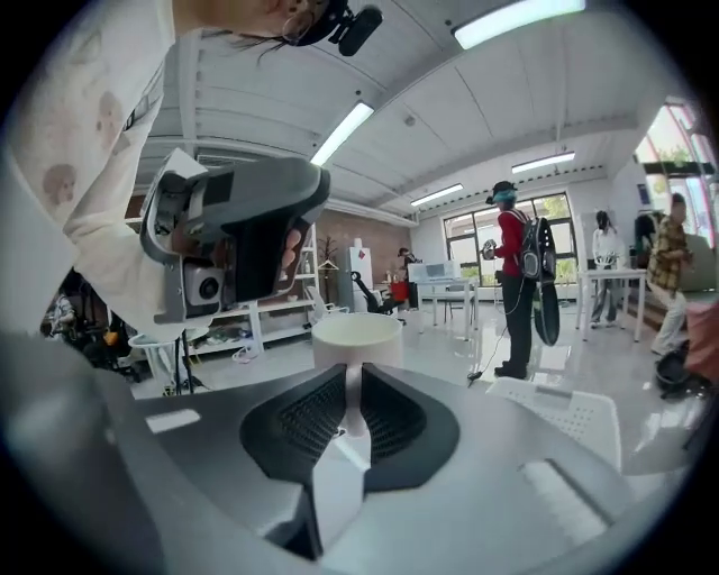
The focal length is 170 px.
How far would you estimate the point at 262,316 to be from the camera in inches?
105.40

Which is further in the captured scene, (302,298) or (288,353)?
(302,298)

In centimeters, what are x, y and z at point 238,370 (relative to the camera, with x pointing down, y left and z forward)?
(98.1, 131.7, 154.8)

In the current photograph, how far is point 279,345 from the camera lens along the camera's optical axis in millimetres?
2378

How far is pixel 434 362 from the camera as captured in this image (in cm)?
171.3

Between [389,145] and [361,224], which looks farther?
[361,224]

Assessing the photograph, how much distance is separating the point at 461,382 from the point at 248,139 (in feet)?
12.429

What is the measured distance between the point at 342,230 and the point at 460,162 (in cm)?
278.5

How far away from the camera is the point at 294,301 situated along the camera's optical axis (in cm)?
281.0

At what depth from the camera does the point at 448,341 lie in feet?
7.341

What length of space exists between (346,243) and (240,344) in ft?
9.688

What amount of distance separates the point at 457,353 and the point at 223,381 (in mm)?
2642

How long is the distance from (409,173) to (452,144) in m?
0.998

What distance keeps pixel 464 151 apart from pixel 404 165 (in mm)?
1040

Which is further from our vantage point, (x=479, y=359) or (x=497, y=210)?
(x=497, y=210)

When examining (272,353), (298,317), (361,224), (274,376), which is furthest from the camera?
(361,224)

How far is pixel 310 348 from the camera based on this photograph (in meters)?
2.285

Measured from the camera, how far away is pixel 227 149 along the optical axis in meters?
1.693

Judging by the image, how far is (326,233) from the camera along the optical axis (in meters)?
3.594

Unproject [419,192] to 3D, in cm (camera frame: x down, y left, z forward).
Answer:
(-207.9, -145.3, 352.5)

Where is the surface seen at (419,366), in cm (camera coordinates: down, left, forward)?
(91.2, -68.0, 166.3)

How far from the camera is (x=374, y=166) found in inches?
104.58

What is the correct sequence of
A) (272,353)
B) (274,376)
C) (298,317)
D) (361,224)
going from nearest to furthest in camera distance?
(274,376) < (272,353) < (298,317) < (361,224)
